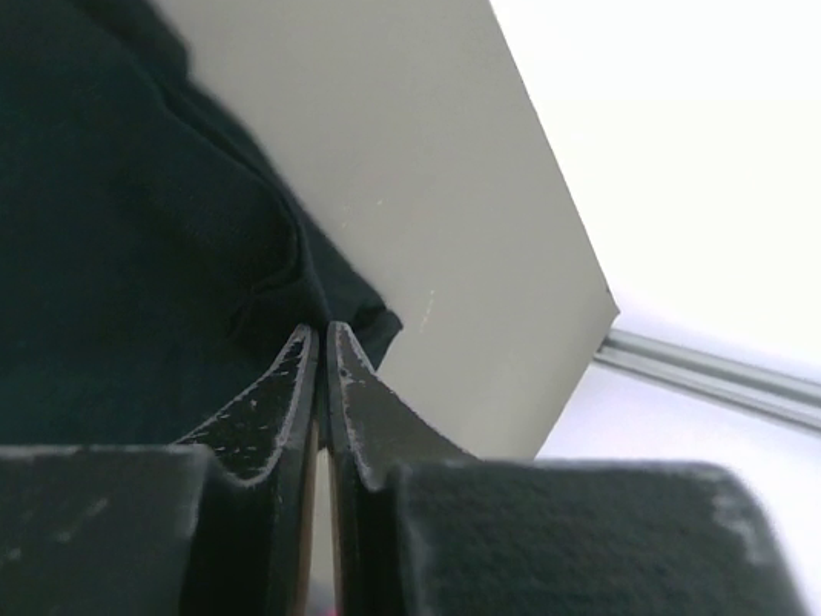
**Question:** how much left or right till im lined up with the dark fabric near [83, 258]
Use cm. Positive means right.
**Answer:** -9.8

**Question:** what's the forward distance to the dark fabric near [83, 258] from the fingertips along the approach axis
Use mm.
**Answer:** 73

